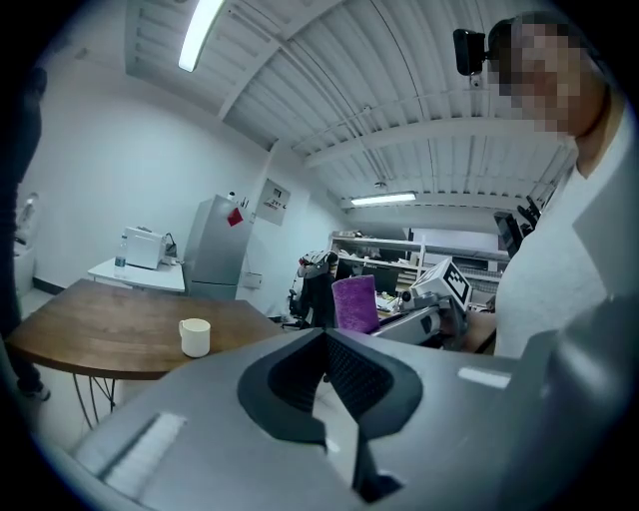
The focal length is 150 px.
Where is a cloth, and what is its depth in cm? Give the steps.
Pixel: (355, 307)
Edges: (335, 308), (376, 303)
Apparent size = √((376 − 335)² + (308 − 303)²) = 41 px
Real size ≈ 4.7 cm
Depth = focal length × real size / apparent size = 150 × 4.7 / 41 = 17.2 cm
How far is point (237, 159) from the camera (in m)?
1.864
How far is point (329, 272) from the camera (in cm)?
148.2
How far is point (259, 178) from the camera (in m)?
2.172
